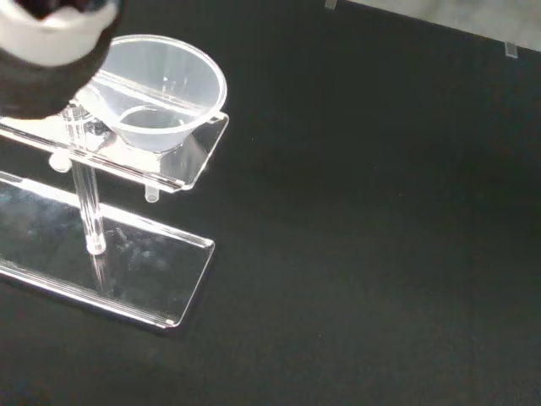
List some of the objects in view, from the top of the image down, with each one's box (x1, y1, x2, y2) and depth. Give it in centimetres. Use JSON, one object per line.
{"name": "clear plastic funnel", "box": [77, 35, 227, 152], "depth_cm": 35.2}
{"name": "clear acrylic stand", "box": [0, 102, 228, 328], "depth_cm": 47.4}

